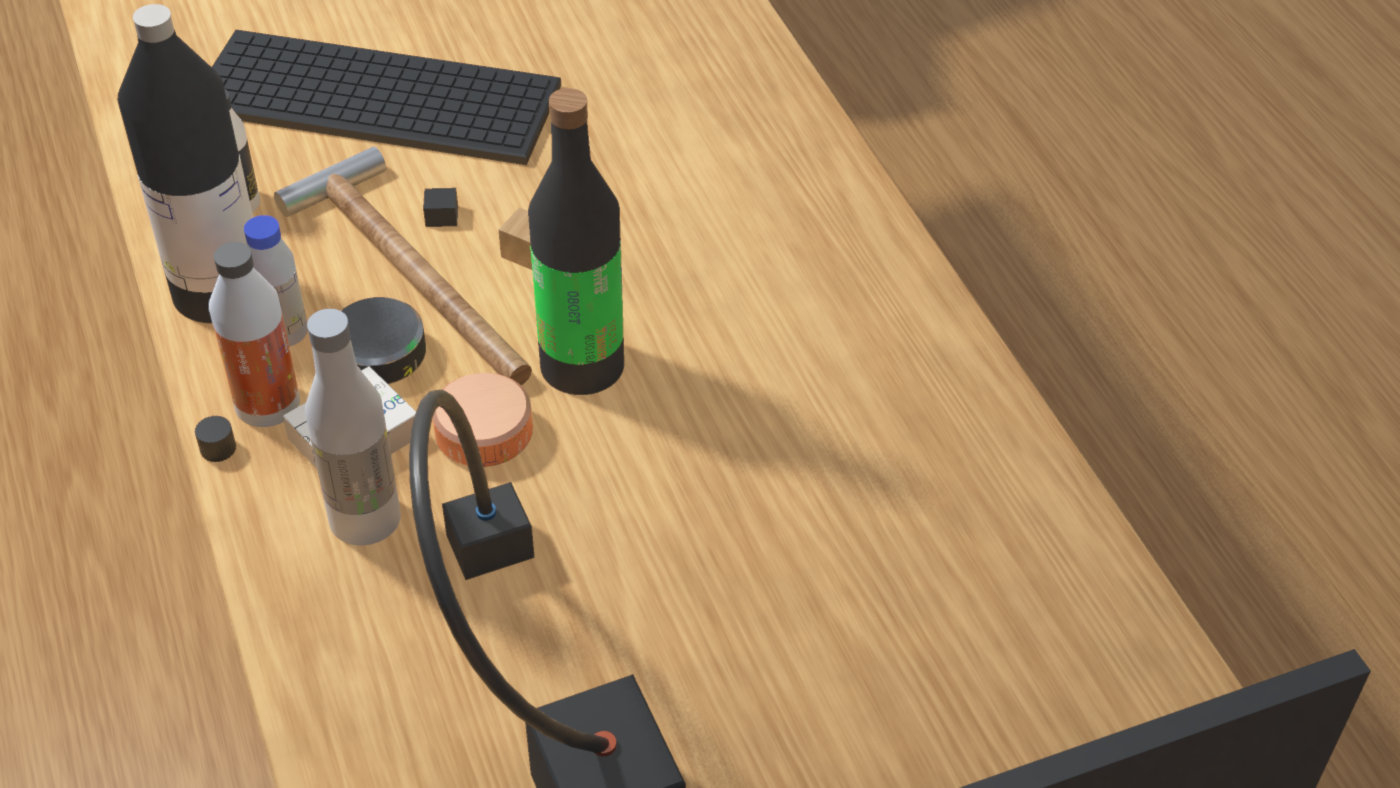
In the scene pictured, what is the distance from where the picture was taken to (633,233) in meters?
1.831

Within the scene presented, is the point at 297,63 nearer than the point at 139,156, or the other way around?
the point at 139,156

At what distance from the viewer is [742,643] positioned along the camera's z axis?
151.0cm

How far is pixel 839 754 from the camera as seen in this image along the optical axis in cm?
144.2

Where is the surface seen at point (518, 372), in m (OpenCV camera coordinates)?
(-0.160, -0.019, 1.681)

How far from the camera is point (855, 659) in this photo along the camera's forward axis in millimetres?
1501

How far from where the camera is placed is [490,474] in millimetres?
1626

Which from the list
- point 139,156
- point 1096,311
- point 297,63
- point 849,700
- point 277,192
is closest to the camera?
point 849,700

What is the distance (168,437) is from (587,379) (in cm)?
115.5

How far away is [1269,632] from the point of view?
2.429 meters

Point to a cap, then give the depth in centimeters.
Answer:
[215, 438], 161.6 centimeters

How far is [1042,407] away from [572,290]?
0.430 m

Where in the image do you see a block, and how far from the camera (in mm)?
[440,207], 1819 mm

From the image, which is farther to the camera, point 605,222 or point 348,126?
point 348,126

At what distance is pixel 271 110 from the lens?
1.930 metres

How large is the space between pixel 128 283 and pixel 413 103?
42.24 inches

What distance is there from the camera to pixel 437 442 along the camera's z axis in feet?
5.374

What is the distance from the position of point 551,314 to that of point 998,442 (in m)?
0.402

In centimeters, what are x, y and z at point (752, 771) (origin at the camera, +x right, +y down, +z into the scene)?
(3.9, 28.4, 143.2)
